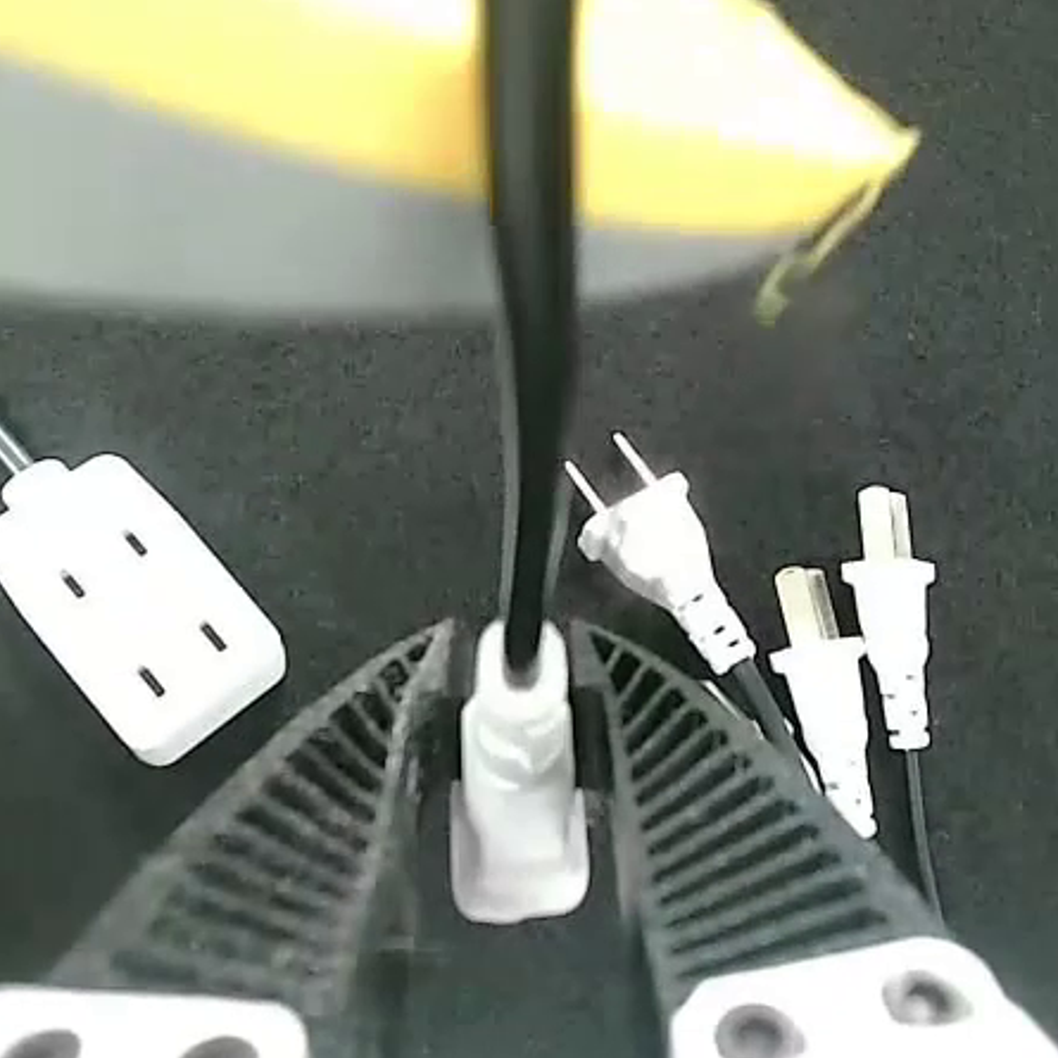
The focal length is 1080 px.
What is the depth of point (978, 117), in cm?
27.8
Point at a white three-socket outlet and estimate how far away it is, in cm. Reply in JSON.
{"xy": [131, 609], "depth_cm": 18.4}
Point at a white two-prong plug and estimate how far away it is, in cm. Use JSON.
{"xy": [514, 797], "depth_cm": 11.8}
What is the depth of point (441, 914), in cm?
19.7
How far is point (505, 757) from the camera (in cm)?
11.6
